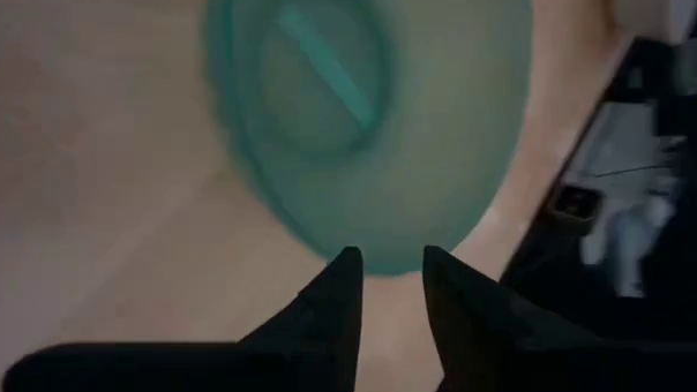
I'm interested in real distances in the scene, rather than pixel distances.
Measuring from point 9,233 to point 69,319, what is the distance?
0.136ft

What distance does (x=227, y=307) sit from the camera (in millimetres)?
199

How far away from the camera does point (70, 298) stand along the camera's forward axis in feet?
0.495

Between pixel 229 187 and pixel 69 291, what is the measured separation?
0.249ft

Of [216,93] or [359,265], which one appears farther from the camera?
[216,93]

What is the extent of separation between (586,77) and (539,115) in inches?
5.09

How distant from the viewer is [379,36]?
0.743 feet

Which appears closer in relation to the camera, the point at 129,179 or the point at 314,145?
the point at 129,179

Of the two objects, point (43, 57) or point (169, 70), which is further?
point (169, 70)

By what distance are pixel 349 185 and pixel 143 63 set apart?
122mm

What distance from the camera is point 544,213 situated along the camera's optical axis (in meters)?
0.430

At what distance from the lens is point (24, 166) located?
5.25 inches

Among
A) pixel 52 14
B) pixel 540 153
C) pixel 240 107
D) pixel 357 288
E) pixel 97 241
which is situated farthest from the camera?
pixel 540 153

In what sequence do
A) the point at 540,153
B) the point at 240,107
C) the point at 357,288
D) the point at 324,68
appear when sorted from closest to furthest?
the point at 357,288, the point at 240,107, the point at 324,68, the point at 540,153

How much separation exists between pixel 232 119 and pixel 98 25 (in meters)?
0.061

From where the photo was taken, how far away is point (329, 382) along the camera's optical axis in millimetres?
53

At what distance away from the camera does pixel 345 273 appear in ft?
0.272

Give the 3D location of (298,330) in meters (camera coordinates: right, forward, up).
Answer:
(-0.008, 0.060, -0.021)

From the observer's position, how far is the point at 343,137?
0.736 feet

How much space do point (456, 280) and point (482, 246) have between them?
31.1 cm

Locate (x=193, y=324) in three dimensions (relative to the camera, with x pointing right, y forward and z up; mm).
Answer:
(-78, 188, -64)

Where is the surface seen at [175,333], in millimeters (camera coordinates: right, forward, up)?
(-84, 183, -67)

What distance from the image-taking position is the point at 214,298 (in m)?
0.193
